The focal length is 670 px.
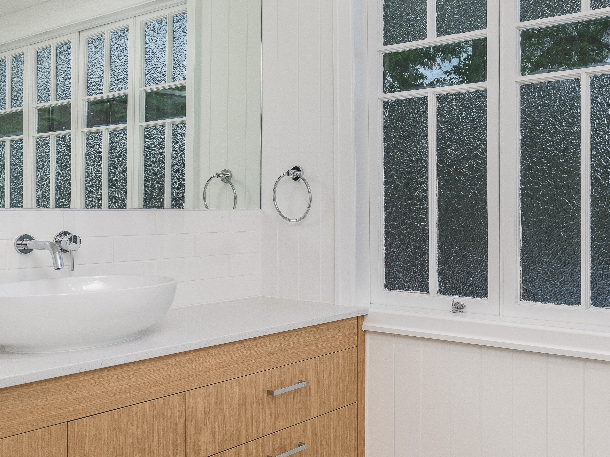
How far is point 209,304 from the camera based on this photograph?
2.49 meters

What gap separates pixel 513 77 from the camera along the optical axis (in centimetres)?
207

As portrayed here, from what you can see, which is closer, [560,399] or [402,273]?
[560,399]

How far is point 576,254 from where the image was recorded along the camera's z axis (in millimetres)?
1958

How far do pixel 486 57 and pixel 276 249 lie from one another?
1.08 metres

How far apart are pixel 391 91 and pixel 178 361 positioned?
1237 millimetres

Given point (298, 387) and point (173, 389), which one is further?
point (298, 387)

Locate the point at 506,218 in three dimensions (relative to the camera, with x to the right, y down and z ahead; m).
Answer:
(0.65, -0.03, 2.09)

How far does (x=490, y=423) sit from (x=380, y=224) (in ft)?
2.57

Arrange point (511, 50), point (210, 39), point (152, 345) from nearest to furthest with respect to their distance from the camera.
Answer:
point (152, 345), point (511, 50), point (210, 39)

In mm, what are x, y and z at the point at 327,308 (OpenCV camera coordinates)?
(90, 282, 2376)

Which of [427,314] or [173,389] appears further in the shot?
[427,314]

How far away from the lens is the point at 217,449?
6.09 feet

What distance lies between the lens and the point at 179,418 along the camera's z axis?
1.76 metres

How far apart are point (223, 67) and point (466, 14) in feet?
3.00

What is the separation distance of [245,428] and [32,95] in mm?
1155

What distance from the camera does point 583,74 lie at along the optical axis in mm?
1935

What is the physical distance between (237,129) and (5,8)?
90 centimetres

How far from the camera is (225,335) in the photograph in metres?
1.87

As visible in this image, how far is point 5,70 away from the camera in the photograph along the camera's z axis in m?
1.98

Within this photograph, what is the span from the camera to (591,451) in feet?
6.09

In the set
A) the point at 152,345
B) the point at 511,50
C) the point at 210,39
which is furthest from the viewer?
the point at 210,39

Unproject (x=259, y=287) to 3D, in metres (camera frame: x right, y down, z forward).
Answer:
(-0.17, 0.23, 2.70)
